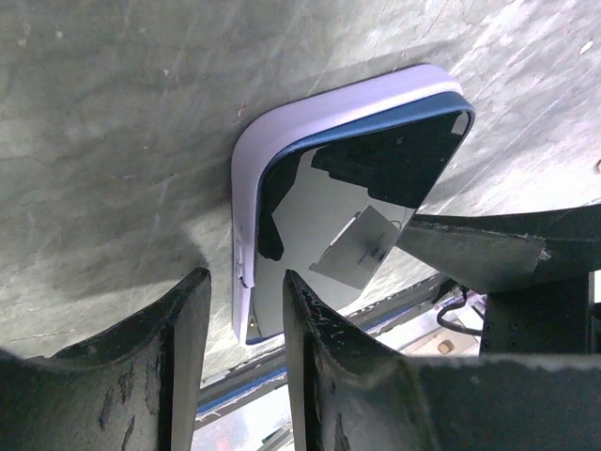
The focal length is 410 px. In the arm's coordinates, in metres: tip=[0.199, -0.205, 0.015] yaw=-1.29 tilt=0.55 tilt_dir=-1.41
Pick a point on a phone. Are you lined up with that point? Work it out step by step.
Phone: pixel (341, 157)
Where the gripper would land: (245, 275)
Gap right in the image: about 0.029 m
Gap up in the image: about 0.052 m
Image right, in the arm's axes = (cos(yaw), sin(yaw)) = (cos(-1.29), sin(-1.29)) = (0.277, -0.961)
Image up, in the arm's axes = (-sin(yaw), cos(yaw)) = (0.961, 0.277)
Move = gap right * image right + gap up * image up = 0.029 * (0.277, -0.961) + 0.052 * (0.961, 0.277) = (0.058, -0.013) m
New position = tip + move = (0.199, -0.205) + (0.058, -0.013) = (0.257, -0.218) m
Length of the move = sqrt(0.058^2 + (-0.013)^2) = 0.059 m
Lined up (within 0.02 m)? 0.059 >= 0.02, so no
